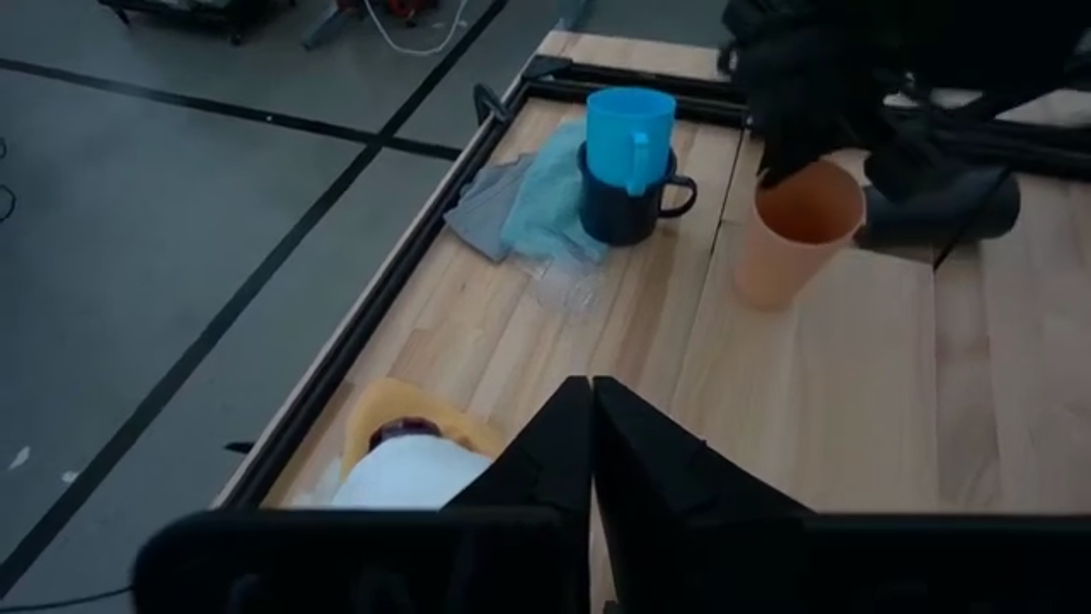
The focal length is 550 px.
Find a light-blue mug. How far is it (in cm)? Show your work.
Position in the image: (631, 111)
Edge pixels: (619, 186), (634, 87)
Apparent span = √((634 - 619)² + (186 - 87)²) = 100 px
Actual span ≈ 9.9 cm
Depth = focal length · actual span / apparent span = 550 · 9.9 / 100 = 54.5 cm
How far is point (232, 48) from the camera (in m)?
2.782
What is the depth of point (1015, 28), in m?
0.229
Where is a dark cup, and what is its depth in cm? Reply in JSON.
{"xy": [619, 215], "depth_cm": 57.6}
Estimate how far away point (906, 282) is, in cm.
50.8
